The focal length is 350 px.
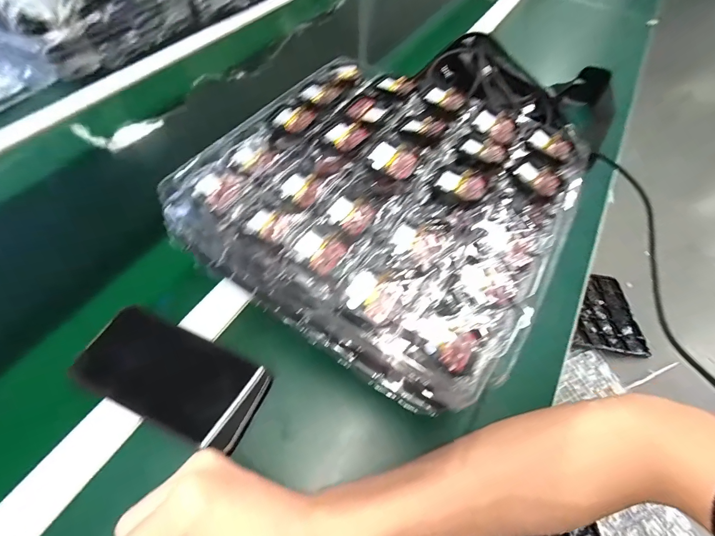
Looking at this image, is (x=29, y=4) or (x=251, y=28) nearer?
(x=29, y=4)

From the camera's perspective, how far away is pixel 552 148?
0.319m

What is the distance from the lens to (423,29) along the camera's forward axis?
124.5 cm

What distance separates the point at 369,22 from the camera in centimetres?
119.4

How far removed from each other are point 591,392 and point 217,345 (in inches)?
42.11

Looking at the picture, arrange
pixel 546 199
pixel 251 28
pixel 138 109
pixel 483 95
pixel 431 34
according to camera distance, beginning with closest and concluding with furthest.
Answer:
pixel 546 199, pixel 483 95, pixel 138 109, pixel 251 28, pixel 431 34

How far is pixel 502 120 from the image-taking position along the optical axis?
1.100 feet

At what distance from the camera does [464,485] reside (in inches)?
9.13

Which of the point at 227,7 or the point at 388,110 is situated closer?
the point at 388,110

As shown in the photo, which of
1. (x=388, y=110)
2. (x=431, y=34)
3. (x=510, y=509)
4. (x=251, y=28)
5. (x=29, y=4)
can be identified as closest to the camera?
(x=510, y=509)

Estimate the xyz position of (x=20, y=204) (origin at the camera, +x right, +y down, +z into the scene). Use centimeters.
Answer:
(-58.0, -10.9, 60.6)

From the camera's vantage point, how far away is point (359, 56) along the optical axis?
125.3cm

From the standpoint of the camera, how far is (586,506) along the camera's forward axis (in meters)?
0.233

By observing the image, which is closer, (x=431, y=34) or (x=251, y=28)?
(x=251, y=28)

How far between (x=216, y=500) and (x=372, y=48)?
4.704 feet

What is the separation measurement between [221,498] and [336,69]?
395mm

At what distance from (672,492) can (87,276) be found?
945 millimetres

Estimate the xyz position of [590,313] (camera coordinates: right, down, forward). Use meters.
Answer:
(0.751, 0.146, 1.136)

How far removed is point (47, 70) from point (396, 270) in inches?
25.54

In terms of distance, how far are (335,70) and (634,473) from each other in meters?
0.435

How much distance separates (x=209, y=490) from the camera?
20.2 cm

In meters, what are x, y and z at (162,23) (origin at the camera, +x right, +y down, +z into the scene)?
(-0.365, -0.459, 0.660)

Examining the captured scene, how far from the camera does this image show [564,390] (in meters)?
1.007
